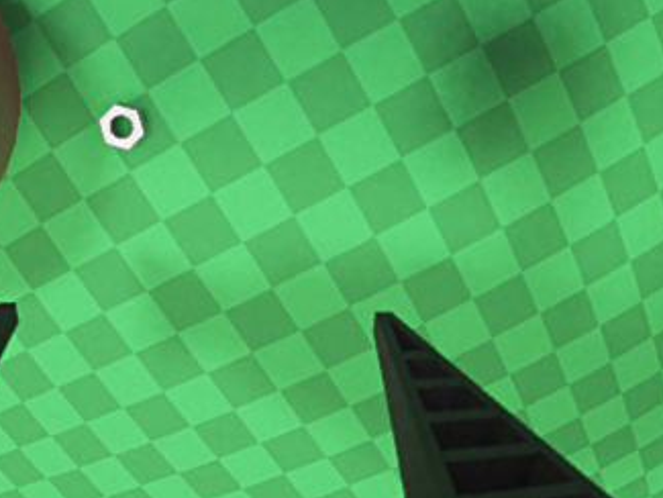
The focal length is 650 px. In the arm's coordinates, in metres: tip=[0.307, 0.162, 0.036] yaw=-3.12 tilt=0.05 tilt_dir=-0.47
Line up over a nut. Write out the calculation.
Nut: at (115, 133)
Going straight down, the gripper lands at: (219, 224)
Error right in the image ~ -0.025 m
Error up in the image ~ 0.025 m
Image right, in the arm's axes = (cos(yaw), sin(yaw)) = (cos(-3.12), sin(-3.12)) = (-1.000, -0.022)
Image up, in the arm's axes = (-sin(yaw), cos(yaw)) = (0.022, -1.000)
Move = error right * image right + error up * image up = -0.025 * (-1.000, -0.022) + 0.025 * (0.022, -1.000) = (0.026, -0.024) m
New position = tip + move = (0.307, 0.162) + (0.026, -0.024) = (0.333, 0.138) m
Length of the move = sqrt(0.026**2 + (-0.024)**2) = 0.035 m
Lined up already (within 0.02 m)? 0.035 >= 0.02, so no
